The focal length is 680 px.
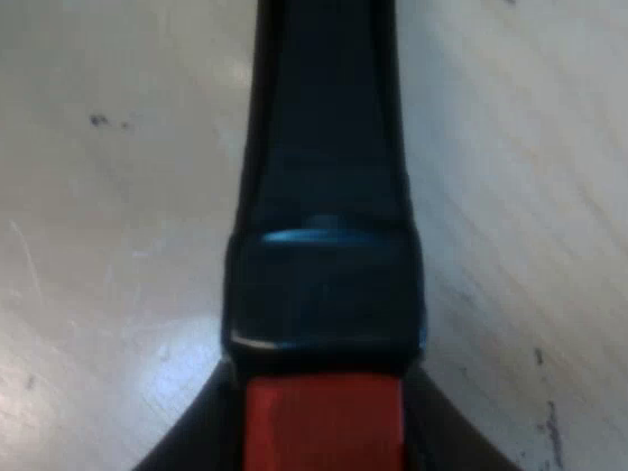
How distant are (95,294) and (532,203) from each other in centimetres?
10.5

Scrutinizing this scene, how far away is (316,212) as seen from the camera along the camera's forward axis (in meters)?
0.10

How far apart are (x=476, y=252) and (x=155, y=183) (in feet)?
0.26

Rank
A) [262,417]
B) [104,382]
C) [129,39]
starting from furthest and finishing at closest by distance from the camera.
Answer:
[129,39] > [104,382] > [262,417]

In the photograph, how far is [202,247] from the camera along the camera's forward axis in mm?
159

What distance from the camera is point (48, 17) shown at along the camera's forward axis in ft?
0.56

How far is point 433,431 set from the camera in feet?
0.28

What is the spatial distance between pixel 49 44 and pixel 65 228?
0.05 m

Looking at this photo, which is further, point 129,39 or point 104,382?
point 129,39

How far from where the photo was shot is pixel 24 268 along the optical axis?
0.15 meters

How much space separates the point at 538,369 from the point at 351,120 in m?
0.09

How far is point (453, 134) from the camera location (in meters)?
0.17

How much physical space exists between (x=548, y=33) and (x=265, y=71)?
0.10m

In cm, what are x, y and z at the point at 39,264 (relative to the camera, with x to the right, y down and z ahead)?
(-6.1, 0.6, 15.4)

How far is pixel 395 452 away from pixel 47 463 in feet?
0.29

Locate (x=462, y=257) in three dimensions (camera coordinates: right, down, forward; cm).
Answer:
(3.5, 0.5, 16.4)

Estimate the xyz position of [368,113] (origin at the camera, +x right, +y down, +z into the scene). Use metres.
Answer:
(0.008, -0.019, 0.105)

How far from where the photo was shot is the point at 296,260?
95 mm

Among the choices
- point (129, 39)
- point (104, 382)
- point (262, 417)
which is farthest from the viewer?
point (129, 39)

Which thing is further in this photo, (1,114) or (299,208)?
(1,114)

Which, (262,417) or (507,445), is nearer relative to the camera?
(262,417)

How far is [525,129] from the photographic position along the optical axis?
0.567 feet

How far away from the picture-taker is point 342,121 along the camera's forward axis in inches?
4.10
